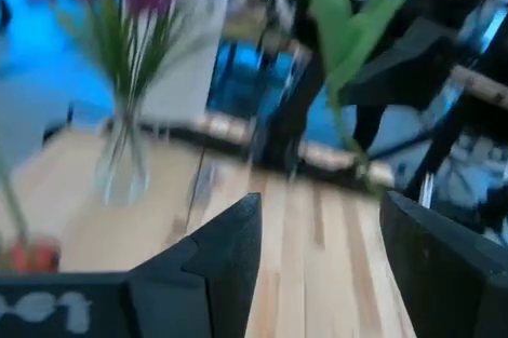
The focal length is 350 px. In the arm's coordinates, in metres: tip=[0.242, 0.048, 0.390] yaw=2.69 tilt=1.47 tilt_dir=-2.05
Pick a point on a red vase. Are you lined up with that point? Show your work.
Red vase: pixel (35, 258)
Spot straight below the gripper: below the picture
Error right in the picture ≈ -0.141 m
Error up in the picture ≈ 0.076 m
Picture right, in the arm's axes = (cos(yaw), sin(yaw)) = (cos(2.69), sin(2.69)) = (-0.900, 0.436)
Picture up, in the arm's axes = (-sin(yaw), cos(yaw)) = (-0.436, -0.900)
Move = error right · picture right + error up · picture up = -0.141 · (-0.900, 0.436) + 0.076 · (-0.436, -0.900) = (0.094, -0.130) m
Goal = tip + move = (0.242, 0.048) + (0.094, -0.130) = (0.336, -0.082) m
Distance to move = √(0.094² + (-0.130)²) = 0.160 m
Lined up (within 0.02 m)? 0.160 ≥ 0.02, so no
